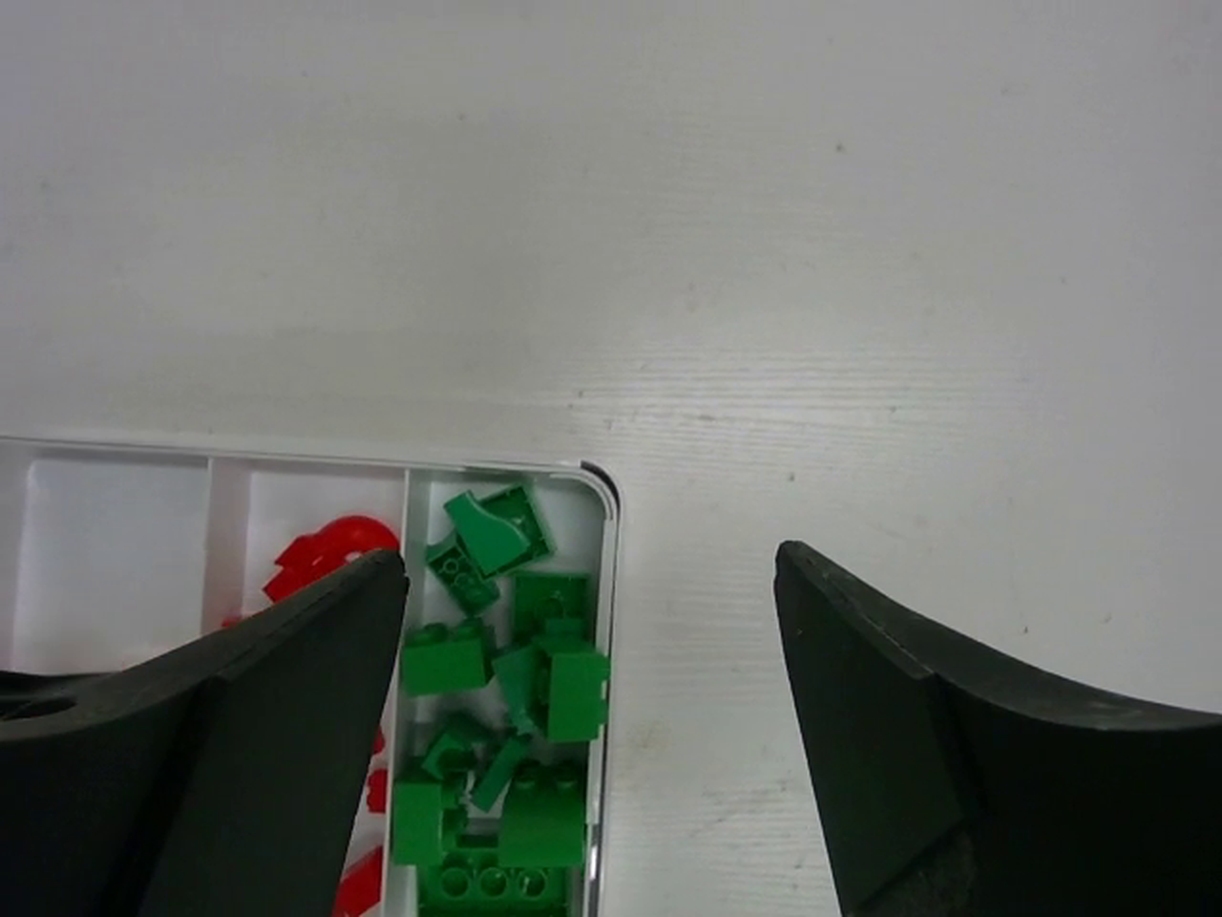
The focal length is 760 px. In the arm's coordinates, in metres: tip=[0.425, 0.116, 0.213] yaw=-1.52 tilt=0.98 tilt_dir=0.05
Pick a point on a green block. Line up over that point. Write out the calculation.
Green block: pixel (443, 660)
Where the gripper would land: (604, 552)
Gap right in the image ~ -0.062 m
Gap up in the image ~ -0.041 m
Image right, in the arm's axes = (cos(yaw), sin(yaw)) = (cos(-1.52), sin(-1.52)) = (0.051, -0.999)
Image up, in the arm's axes = (-sin(yaw), cos(yaw)) = (0.999, 0.051)
Move = gap right * image right + gap up * image up = -0.062 * (0.051, -0.999) + (-0.041) * (0.999, 0.051) = (-0.044, 0.060) m
New position = tip + move = (0.425, 0.116) + (-0.044, 0.060) = (0.381, 0.176) m
Length of the move = sqrt((-0.044)**2 + 0.060**2) = 0.074 m
Lined up before the move (within 0.02 m)? 0.074 >= 0.02, so no
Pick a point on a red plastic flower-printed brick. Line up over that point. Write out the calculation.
Red plastic flower-printed brick: pixel (319, 553)
Where the gripper would land: (604, 552)
Gap right in the image ~ -0.119 m
Gap up in the image ~ 0.000 m
Image right, in the arm's axes = (cos(yaw), sin(yaw)) = (cos(-1.52), sin(-1.52)) = (0.051, -0.999)
Image up, in the arm's axes = (-sin(yaw), cos(yaw)) = (0.999, 0.051)
Move = gap right * image right + gap up * image up = -0.119 * (0.051, -0.999) + 0.000 * (0.999, 0.051) = (-0.006, 0.119) m
New position = tip + move = (0.425, 0.116) + (-0.006, 0.119) = (0.419, 0.235) m
Length of the move = sqrt((-0.006)**2 + 0.119**2) = 0.119 m
Lined up before the move (within 0.02 m)? 0.119 >= 0.02, so no
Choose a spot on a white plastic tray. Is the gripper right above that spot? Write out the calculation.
White plastic tray: pixel (167, 535)
Where the gripper would land: (604, 552)
Gap right in the image ~ -0.193 m
Gap up in the image ~ 0.008 m
Image right, in the arm's axes = (cos(yaw), sin(yaw)) = (cos(-1.52), sin(-1.52)) = (0.051, -0.999)
Image up, in the arm's axes = (-sin(yaw), cos(yaw)) = (0.999, 0.051)
Move = gap right * image right + gap up * image up = -0.193 * (0.051, -0.999) + 0.008 * (0.999, 0.051) = (-0.002, 0.193) m
New position = tip + move = (0.425, 0.116) + (-0.002, 0.193) = (0.423, 0.309) m
Length of the move = sqrt((-0.002)**2 + 0.193**2) = 0.193 m
Lined up (within 0.02 m)? 0.193 >= 0.02, so no
